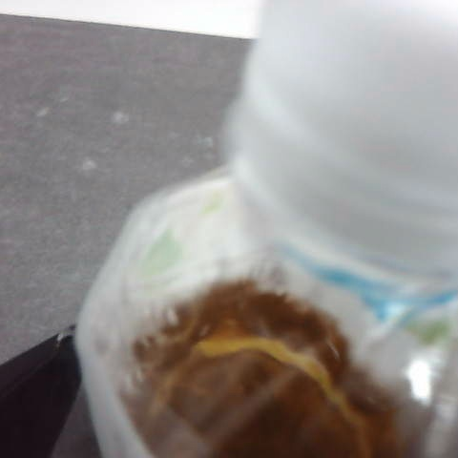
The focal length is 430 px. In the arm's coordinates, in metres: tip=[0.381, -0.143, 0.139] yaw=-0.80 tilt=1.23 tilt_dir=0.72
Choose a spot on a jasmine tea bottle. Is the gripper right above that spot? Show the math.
Jasmine tea bottle: pixel (254, 363)
Going straight down, the gripper lands at: (232, 431)
Error right in the picture: about 0.009 m
Error up in the picture: about 0.031 m
Picture right, in the arm's axes = (cos(yaw), sin(yaw)) = (cos(-0.80), sin(-0.80)) = (0.697, -0.717)
Picture up, in the arm's axes = (-sin(yaw), cos(yaw)) = (0.717, 0.697)
Move = error right * picture right + error up * picture up = 0.009 * (0.697, -0.717) + 0.031 * (0.717, 0.697) = (0.028, 0.015) m
New position = tip + move = (0.381, -0.143) + (0.028, 0.015) = (0.409, -0.128) m
Length of the move = sqrt(0.028^2 + 0.015^2) = 0.032 m
Lined up (within 0.02 m)? 0.032 >= 0.02, so no
